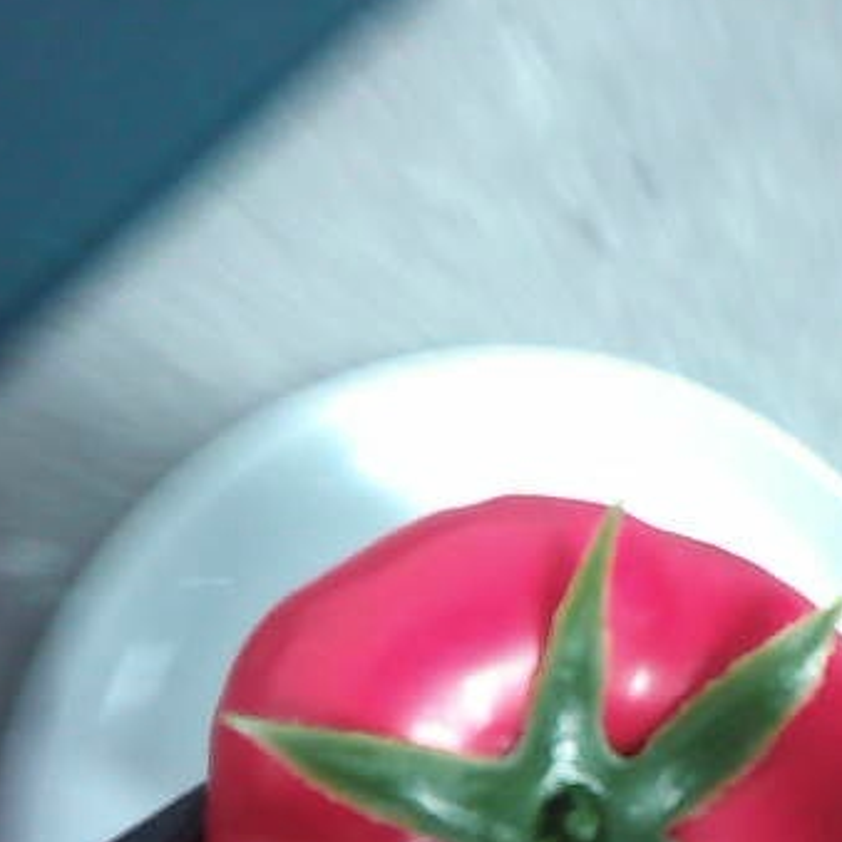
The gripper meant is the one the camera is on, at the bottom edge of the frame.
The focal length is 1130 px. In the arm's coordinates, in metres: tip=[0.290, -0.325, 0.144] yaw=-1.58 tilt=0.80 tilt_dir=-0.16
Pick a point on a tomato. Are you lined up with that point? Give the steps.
Tomato: pixel (570, 838)
Where the gripper would land, going straight down: (584, 809)
Error right in the image ≈ -0.004 m
Error up in the image ≈ -0.006 m
Image right, in the arm's axes = (cos(yaw), sin(yaw)) = (cos(-1.58), sin(-1.58)) = (-0.009, -1.000)
Image up, in the arm's axes = (-sin(yaw), cos(yaw)) = (1.000, -0.009)
Move = error right × image right + error up × image up = -0.004 × (-0.009, -1.000) + (-0.006) × (1.000, -0.009) = (-0.006, 0.004) m
New position = tip + move = (0.290, -0.325) + (-0.006, 0.004) = (0.284, -0.321) m
Distance to move = √((-0.006)² + 0.004²) = 0.007 m
Lined up (within 0.02 m)? 0.007 < 0.02, so yes
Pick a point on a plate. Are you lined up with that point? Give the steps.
Plate: pixel (162, 587)
Where the gripper would land, going straight down: (584, 809)
Error right in the image ≈ -0.069 m
Error up in the image ≈ 0.059 m
Image right, in the arm's axes = (cos(yaw), sin(yaw)) = (cos(-1.58), sin(-1.58)) = (-0.009, -1.000)
Image up, in the arm's axes = (-sin(yaw), cos(yaw)) = (1.000, -0.009)
Move = error right × image right + error up × image up = -0.069 × (-0.009, -1.000) + 0.059 × (1.000, -0.009) = (0.060, 0.068) m
New position = tip + move = (0.290, -0.325) + (0.060, 0.068) = (0.350, -0.257) m
Distance to move = √(0.060² + 0.068²) = 0.091 m
Lined up (within 0.02 m)? 0.091 ≥ 0.02, so no
